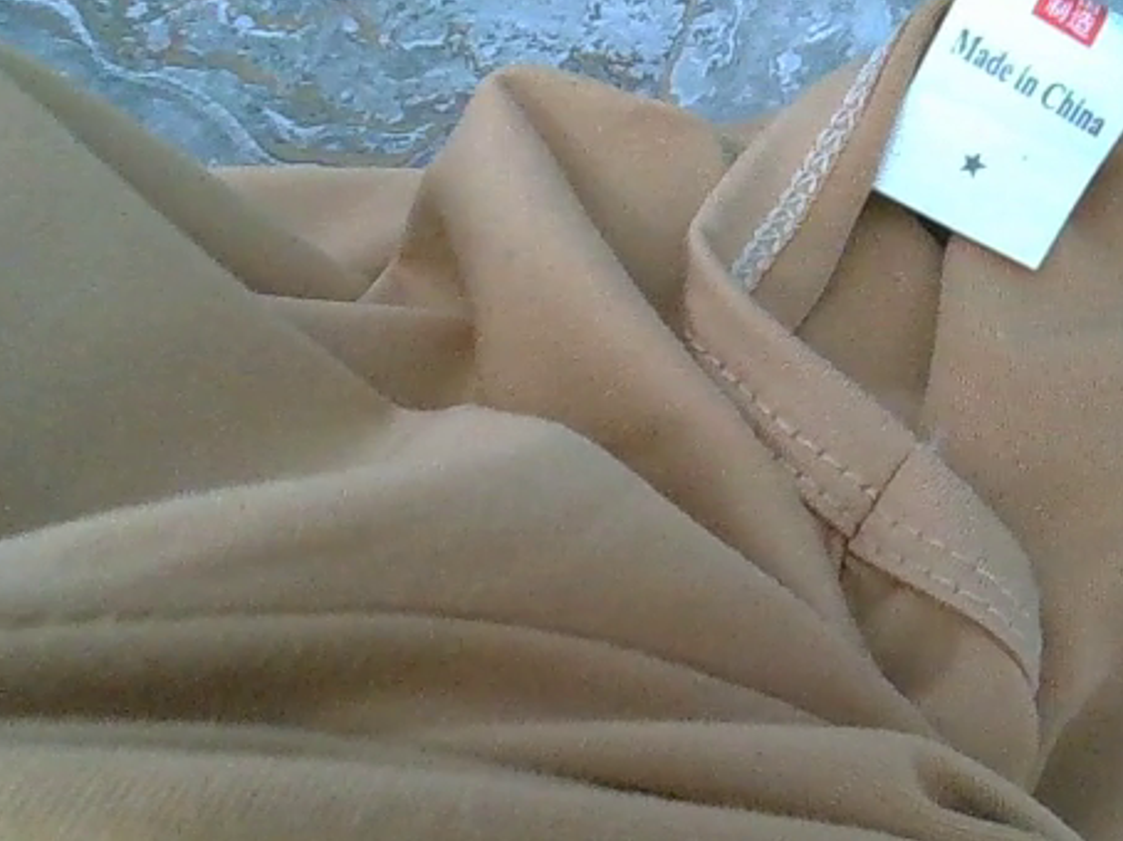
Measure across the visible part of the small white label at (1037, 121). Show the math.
Physical span ≈ 2.5 cm
Opposite edges: (924, 65), (1107, 156)
Span in pixels = √((1107 − 924)² + (156 − 65)²) = 204 px
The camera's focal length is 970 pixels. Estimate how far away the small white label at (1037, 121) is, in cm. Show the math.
Depth = focal length × physical span ÷ span in pixels = 970 × 2.5 ÷ 204 = 11.9 cm
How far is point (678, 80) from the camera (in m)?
0.143
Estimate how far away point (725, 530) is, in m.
0.099
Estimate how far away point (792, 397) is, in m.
0.104
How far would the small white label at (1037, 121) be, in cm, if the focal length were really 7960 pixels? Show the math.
Depth = focal length × physical span ÷ span in pixels = 7960 × 2.5 ÷ 204 = 97.5 cm
